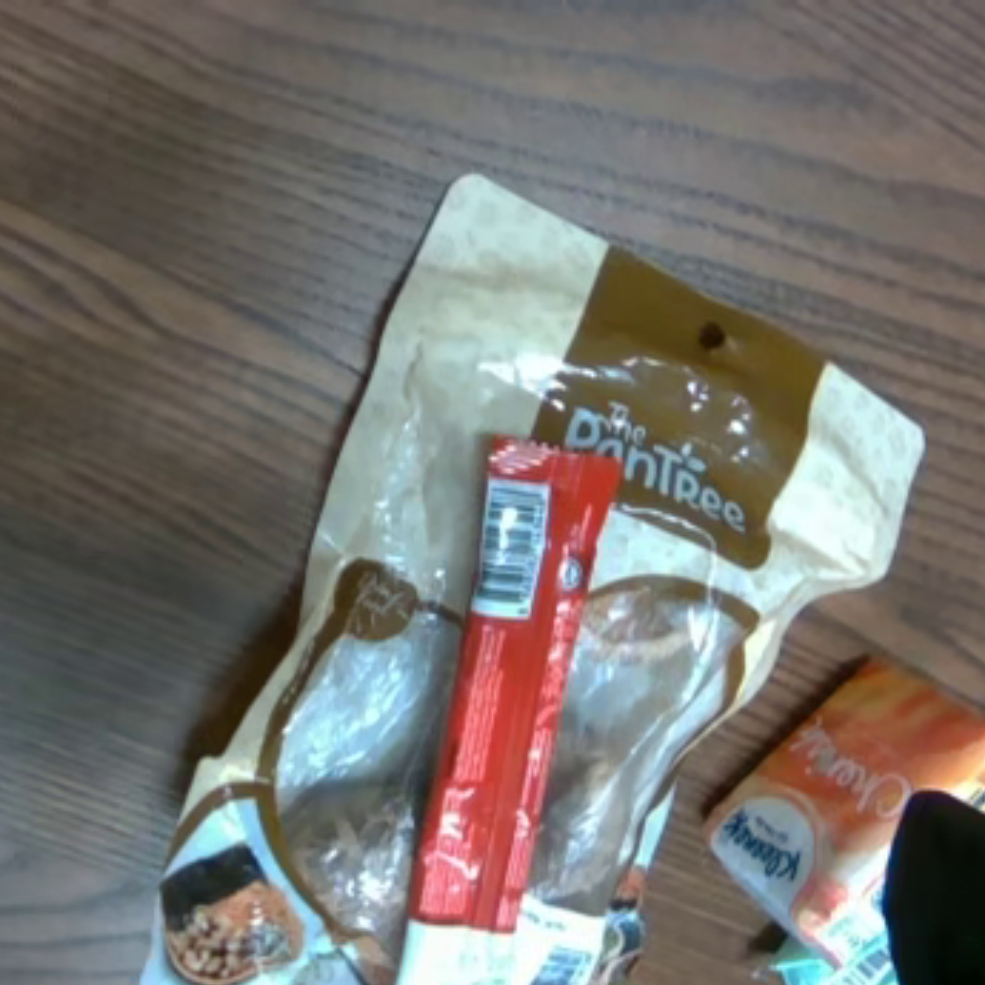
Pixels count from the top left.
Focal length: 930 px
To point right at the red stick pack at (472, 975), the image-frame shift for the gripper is down.
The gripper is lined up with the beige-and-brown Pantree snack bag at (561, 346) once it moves 45 millimeters to the right and 8 millimeters up.
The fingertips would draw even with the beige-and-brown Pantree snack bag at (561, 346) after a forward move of 155 millimeters.
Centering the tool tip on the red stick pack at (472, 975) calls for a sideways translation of 24 millimeters to the right.
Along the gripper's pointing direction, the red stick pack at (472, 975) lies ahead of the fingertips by 94 millimeters.
